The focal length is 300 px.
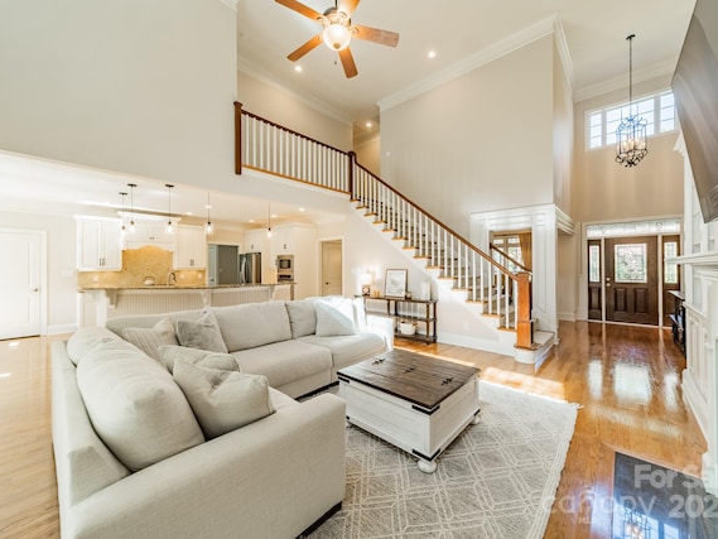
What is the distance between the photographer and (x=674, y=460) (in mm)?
1970

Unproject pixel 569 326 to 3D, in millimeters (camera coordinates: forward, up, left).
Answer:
(6266, -1196, -4451)

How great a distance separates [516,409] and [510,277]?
2.12 meters

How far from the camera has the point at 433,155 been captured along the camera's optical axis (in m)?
6.43

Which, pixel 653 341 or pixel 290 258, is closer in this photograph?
pixel 653 341

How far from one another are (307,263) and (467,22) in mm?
5712

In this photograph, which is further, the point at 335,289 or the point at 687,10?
the point at 335,289

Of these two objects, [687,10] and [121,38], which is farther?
[687,10]

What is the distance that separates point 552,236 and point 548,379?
2.59 metres

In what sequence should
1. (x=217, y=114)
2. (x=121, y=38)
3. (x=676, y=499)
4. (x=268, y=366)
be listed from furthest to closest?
1. (x=217, y=114)
2. (x=121, y=38)
3. (x=268, y=366)
4. (x=676, y=499)

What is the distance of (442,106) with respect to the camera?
6248 millimetres

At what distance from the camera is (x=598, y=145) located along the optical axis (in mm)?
6567

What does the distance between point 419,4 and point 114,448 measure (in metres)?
6.12

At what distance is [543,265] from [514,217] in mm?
972

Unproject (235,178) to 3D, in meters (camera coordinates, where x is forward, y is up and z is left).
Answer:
(4.54, 1.38, 1.87)

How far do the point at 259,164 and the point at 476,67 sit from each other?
178 inches

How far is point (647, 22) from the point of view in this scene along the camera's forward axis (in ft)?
15.5

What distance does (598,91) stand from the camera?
6.47 metres

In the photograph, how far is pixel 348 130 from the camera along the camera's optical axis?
8.30 meters

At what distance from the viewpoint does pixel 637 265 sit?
6302 millimetres

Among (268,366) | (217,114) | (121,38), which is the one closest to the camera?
(268,366)

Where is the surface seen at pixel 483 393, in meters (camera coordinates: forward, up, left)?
(3.02, -1.25, -1.27)

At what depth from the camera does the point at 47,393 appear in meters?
3.09
